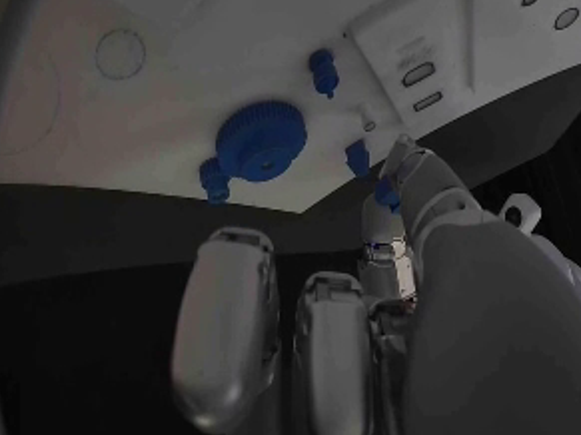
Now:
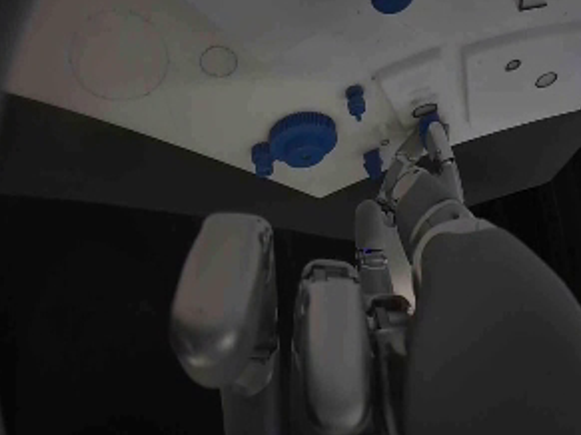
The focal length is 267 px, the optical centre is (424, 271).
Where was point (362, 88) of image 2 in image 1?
[331, 53]
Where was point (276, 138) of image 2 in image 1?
[225, 147]
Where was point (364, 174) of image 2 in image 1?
[349, 174]
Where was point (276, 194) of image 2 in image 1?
[241, 218]
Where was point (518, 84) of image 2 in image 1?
[534, 26]
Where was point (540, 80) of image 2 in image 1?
[559, 20]
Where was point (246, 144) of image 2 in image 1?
[190, 165]
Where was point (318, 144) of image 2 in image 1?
[282, 144]
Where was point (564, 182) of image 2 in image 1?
[557, 148]
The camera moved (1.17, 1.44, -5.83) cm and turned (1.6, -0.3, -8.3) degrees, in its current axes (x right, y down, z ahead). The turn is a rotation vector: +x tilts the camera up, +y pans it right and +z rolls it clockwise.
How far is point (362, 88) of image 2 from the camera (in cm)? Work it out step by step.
Match in image 1: (331, 53)
Lens distortion: too large to triangulate
Estimated depth ≈ 18.3 cm
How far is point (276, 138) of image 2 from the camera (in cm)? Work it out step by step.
Match in image 1: (225, 147)
Lens distortion: too large to triangulate
Estimated depth ≈ 18.5 cm
